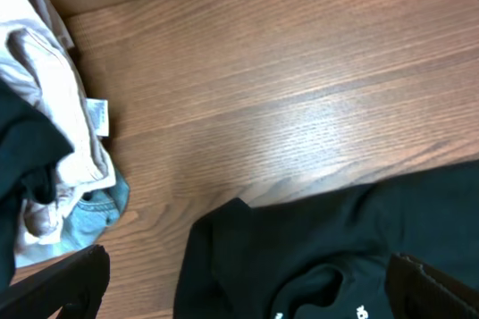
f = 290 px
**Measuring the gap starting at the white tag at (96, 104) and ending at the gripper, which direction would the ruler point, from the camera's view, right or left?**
right

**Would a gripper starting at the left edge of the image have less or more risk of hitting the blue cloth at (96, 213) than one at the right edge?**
more

